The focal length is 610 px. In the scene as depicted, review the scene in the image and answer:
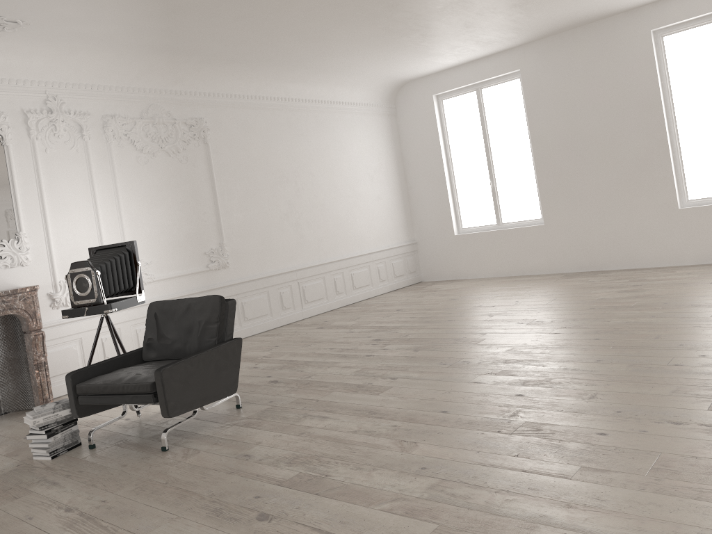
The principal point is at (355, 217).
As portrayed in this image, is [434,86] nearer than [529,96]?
No

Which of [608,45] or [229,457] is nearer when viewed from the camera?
[229,457]

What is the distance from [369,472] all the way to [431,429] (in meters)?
0.66

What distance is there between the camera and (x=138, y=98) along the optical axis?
776 cm

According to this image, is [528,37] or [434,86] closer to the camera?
[528,37]

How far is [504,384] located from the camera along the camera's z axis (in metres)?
4.63

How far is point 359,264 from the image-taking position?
10.6 m

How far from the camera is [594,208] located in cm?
969

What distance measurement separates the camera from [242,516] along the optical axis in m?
3.11

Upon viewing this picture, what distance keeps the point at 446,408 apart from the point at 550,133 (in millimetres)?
6835

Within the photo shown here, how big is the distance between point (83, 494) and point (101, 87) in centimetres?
508

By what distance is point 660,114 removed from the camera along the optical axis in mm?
8945

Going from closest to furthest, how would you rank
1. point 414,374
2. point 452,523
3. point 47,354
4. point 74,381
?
point 452,523 < point 74,381 < point 414,374 < point 47,354

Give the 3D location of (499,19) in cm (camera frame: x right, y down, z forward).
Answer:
(199, -274, 850)

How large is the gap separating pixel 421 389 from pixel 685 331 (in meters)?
2.41

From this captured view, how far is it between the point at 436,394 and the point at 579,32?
7.09 m

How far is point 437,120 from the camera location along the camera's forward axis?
1140 centimetres

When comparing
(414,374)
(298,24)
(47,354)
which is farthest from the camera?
(298,24)

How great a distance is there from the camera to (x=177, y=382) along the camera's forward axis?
435 centimetres

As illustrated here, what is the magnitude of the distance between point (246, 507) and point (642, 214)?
7.90m

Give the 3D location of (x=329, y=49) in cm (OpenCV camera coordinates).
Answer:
(-37, -237, 867)

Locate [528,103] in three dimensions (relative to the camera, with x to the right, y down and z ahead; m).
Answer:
(2.87, -1.89, 10.20)

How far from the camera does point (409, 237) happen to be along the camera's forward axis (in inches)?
465
